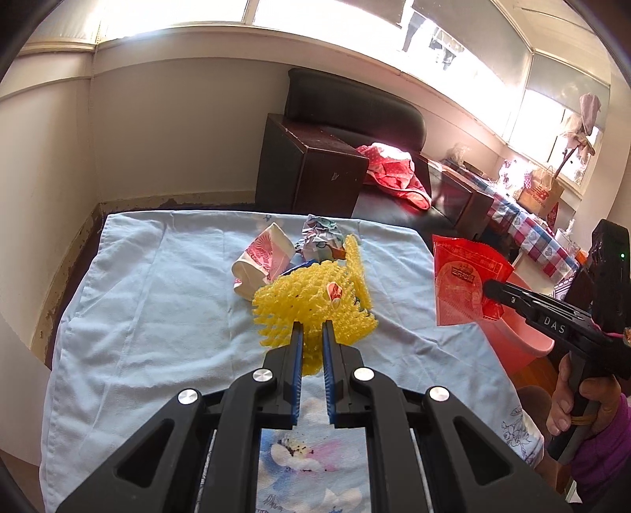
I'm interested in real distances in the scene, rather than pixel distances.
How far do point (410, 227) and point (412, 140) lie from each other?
67.3 centimetres

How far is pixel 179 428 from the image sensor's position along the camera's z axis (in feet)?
0.159

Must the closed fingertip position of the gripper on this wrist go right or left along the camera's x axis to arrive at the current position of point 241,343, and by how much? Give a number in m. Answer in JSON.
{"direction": "left", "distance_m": 0.066}

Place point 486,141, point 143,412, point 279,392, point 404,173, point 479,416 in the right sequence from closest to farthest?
point 279,392 < point 143,412 < point 479,416 < point 404,173 < point 486,141

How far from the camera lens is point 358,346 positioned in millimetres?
238

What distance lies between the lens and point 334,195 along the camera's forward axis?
0.636 meters

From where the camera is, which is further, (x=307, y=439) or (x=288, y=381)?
(x=307, y=439)

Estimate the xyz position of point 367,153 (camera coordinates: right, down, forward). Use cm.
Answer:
(21.2, -44.5, 85.7)

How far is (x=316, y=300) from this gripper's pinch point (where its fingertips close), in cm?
1.8

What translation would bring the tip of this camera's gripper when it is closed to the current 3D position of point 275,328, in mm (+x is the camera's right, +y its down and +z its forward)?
(-21, -1, 3)

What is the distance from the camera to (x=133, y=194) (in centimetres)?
102.9

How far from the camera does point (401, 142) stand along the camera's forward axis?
3.648ft

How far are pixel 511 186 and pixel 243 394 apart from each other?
2.027 m

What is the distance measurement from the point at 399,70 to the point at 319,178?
103.3 cm

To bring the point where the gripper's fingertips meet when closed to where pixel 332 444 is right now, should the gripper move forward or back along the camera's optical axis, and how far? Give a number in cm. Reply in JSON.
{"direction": "forward", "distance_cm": 2.5}

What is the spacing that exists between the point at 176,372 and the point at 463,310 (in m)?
0.268

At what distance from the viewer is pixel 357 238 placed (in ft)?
1.244

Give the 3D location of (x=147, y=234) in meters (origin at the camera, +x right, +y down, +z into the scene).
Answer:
(-0.221, -0.044, 0.267)

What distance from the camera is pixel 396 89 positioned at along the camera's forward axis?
1058 mm

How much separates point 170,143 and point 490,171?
263.4 cm

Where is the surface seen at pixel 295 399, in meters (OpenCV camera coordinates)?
(-0.006, 0.043, 0.072)

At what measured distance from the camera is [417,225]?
2.721 ft

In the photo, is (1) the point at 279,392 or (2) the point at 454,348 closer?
(1) the point at 279,392

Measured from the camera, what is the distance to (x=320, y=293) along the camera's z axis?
133mm

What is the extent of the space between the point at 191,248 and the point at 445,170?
108.2cm

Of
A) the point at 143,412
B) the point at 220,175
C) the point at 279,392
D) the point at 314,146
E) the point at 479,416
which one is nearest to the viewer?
the point at 279,392

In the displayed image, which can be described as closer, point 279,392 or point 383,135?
point 279,392
